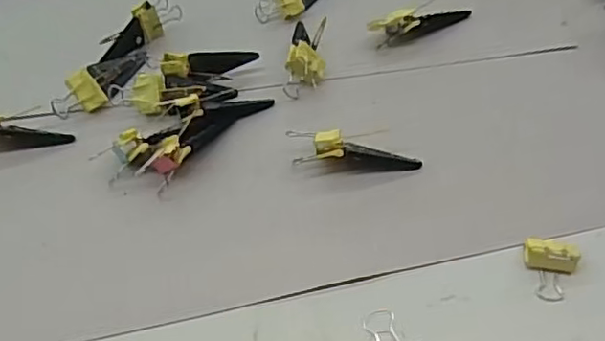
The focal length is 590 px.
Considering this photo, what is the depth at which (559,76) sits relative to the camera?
424 millimetres

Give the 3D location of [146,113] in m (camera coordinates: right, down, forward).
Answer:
(-0.109, -0.039, 0.418)

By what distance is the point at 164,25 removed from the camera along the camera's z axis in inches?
18.84

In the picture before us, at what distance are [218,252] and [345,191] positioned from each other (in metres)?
0.088

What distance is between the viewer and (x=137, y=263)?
1.164ft

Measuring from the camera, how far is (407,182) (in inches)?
14.71

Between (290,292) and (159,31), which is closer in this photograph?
(290,292)

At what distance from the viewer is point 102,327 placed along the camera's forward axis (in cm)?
33.0

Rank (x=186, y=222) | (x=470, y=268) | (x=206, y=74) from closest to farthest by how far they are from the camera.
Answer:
(x=470, y=268) → (x=186, y=222) → (x=206, y=74)

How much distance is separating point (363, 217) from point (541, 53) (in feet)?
0.640

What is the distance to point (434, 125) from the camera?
39.8 cm

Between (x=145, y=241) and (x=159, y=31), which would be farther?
(x=159, y=31)

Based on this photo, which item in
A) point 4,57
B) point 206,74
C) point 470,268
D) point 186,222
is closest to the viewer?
point 470,268

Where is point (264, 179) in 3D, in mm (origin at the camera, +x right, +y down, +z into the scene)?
(-24, 6, 378)

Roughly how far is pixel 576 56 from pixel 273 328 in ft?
0.975

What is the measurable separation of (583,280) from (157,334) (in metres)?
0.237

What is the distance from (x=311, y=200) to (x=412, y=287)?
84mm

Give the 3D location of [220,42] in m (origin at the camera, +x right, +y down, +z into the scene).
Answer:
(-0.063, -0.097, 0.464)

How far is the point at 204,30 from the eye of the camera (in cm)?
47.5

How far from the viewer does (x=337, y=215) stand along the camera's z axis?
0.363 metres

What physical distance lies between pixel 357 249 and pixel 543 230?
108 mm

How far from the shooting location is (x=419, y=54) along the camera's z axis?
1.475 ft

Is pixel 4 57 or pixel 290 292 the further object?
pixel 4 57
